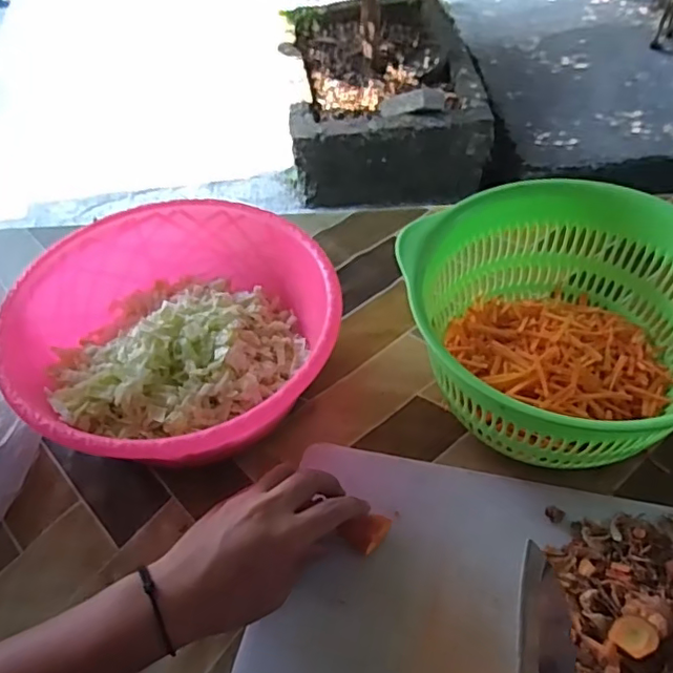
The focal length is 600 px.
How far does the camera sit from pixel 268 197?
2276mm

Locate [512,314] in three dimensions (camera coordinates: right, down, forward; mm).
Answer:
(143, -13, 492)

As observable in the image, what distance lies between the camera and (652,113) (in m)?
2.403

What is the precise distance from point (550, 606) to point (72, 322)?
1.395ft

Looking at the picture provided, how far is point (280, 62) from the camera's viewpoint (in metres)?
2.386

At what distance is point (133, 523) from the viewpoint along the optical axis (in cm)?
42.1

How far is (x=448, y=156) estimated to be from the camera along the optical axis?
7.083 ft

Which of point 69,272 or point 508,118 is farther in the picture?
point 508,118

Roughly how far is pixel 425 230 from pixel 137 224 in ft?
0.819

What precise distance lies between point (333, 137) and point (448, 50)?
1.958 ft

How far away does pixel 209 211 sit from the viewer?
1.746 ft

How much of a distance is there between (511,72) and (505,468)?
248.7 centimetres

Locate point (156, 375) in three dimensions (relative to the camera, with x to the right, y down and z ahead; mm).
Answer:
(-129, 32, 432)

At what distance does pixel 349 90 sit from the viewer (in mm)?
2294

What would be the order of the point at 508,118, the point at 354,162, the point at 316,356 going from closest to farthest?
the point at 316,356
the point at 354,162
the point at 508,118

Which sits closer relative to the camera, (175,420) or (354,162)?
(175,420)

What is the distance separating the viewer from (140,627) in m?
0.299

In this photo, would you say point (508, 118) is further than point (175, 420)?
Yes

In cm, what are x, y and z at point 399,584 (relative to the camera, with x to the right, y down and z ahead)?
(4.2, 16.7, 37.9)

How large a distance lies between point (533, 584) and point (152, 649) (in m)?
0.205

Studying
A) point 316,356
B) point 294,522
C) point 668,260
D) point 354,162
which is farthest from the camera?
point 354,162

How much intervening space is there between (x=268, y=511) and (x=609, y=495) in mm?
255

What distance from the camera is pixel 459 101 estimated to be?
2.137 metres
